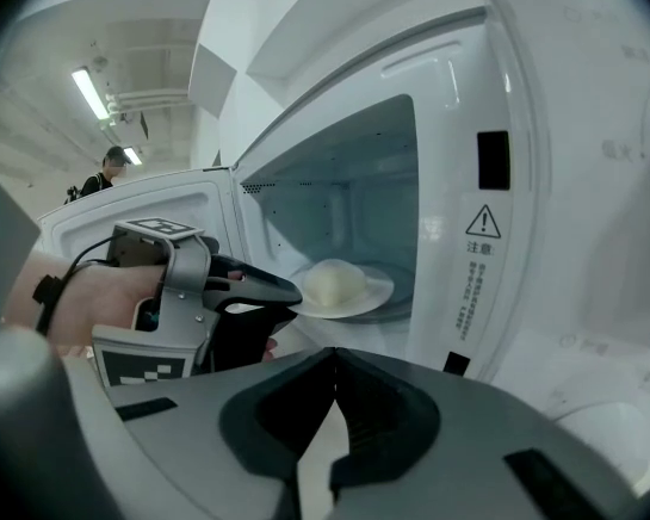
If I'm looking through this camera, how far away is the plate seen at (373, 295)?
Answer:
7.9in
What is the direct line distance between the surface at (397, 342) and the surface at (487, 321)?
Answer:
4.1in
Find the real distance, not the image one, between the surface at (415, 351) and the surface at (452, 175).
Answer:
4.0in
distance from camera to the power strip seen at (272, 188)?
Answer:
I can't tell, because I don't see any power strip.
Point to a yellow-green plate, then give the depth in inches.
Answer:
I can't find the yellow-green plate in this picture.
